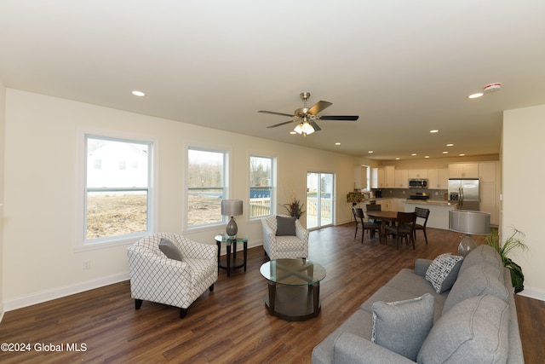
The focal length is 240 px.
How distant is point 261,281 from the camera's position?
3.76 metres

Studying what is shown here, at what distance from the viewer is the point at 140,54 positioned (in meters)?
2.06

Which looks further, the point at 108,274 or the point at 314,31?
the point at 108,274

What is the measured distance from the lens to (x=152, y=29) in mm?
1724

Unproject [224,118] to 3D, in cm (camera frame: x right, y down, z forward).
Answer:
(-82, -109, 407)

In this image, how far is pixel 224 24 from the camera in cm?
167

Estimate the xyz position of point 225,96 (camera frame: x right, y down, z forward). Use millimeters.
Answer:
(-610, -1099, 3066)

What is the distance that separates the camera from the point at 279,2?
145cm

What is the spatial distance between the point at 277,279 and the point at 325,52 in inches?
96.6

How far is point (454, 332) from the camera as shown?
1158 millimetres

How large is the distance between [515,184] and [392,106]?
2.17m

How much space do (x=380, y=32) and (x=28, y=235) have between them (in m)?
4.42

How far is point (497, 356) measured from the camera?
3.33 ft

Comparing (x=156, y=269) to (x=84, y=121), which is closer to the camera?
(x=156, y=269)

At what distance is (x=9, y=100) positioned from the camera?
2.85 metres

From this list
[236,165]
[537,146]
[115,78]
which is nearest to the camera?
[115,78]

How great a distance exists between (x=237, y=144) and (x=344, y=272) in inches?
132

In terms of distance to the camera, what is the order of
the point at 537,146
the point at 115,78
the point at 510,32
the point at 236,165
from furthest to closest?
1. the point at 236,165
2. the point at 537,146
3. the point at 115,78
4. the point at 510,32

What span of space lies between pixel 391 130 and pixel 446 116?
1.08 m

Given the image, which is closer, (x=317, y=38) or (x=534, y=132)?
(x=317, y=38)

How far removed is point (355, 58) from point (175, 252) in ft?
9.72

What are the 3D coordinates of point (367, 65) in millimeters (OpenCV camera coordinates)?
(883, -1085, 2209)

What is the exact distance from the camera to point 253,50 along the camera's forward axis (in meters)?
1.99
